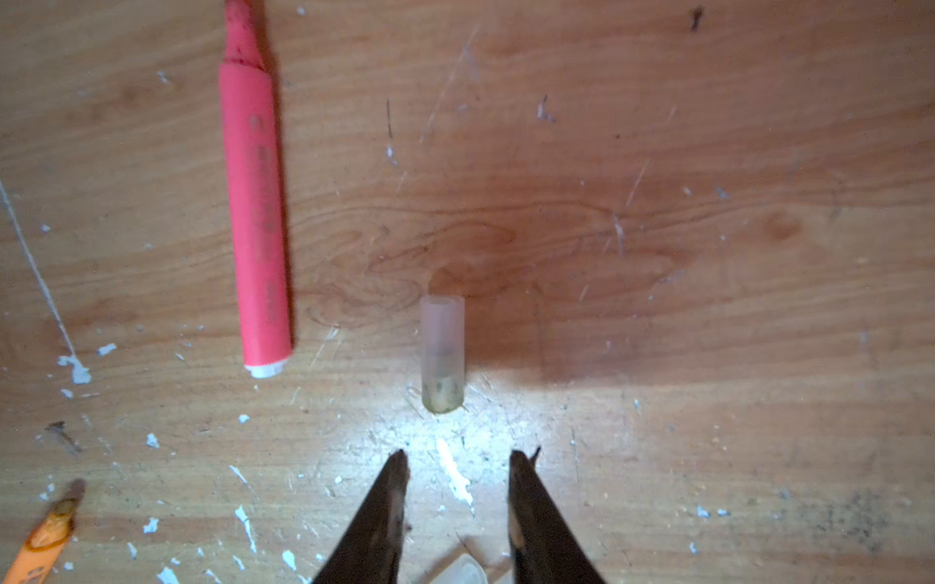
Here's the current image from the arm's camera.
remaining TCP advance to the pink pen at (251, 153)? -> about 2.1in
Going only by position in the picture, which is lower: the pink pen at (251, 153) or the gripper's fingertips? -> the gripper's fingertips
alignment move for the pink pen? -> left by 2.6in, then up by 2.9in
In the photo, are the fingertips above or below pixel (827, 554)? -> above
